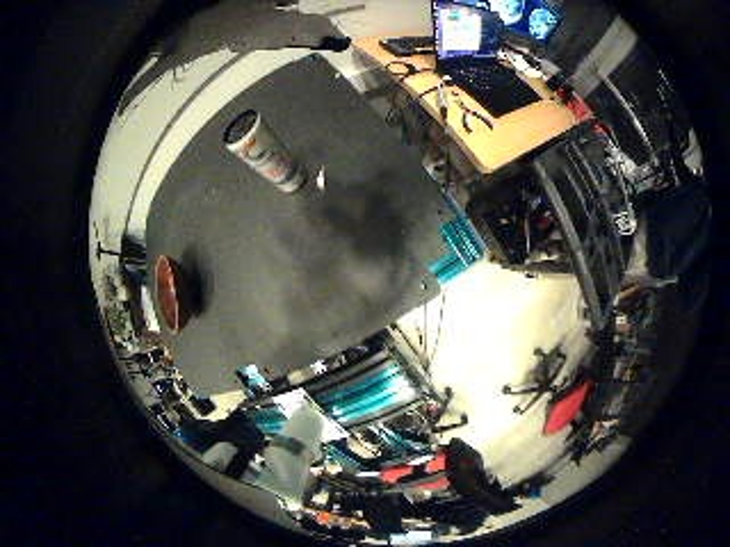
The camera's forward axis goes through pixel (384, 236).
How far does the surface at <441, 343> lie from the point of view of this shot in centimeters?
107.0 cm.
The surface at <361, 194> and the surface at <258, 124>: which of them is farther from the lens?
The surface at <361, 194>.
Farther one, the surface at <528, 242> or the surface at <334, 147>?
The surface at <528, 242>.
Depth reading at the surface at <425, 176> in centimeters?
30.6 cm.
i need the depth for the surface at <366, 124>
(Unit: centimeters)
32.2 cm.
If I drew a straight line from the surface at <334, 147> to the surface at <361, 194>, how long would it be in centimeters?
12.4 cm.
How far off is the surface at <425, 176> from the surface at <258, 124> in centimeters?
26.9 cm.
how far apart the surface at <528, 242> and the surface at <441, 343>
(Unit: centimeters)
87.4 cm.
